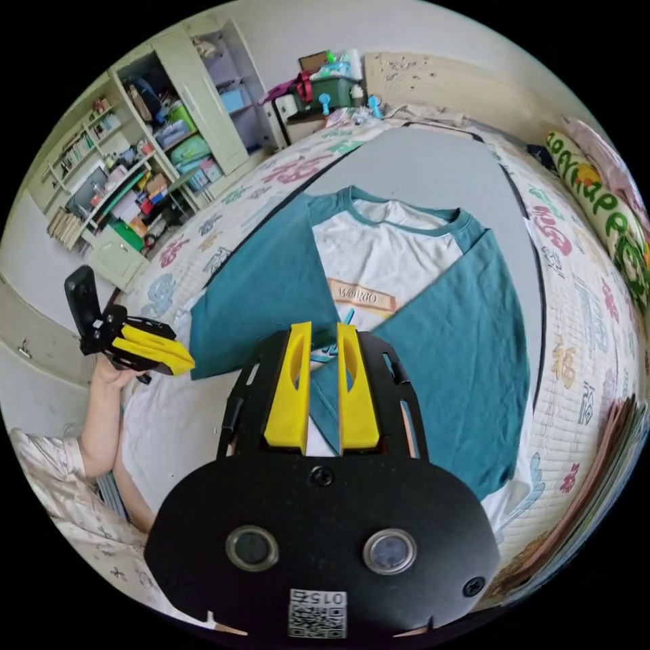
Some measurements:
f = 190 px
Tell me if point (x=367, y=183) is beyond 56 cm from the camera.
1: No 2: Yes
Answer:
1: No
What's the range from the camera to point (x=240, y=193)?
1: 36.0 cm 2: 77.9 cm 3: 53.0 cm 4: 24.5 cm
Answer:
3: 53.0 cm
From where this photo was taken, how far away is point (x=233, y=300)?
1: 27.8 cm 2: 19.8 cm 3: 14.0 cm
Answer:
1: 27.8 cm
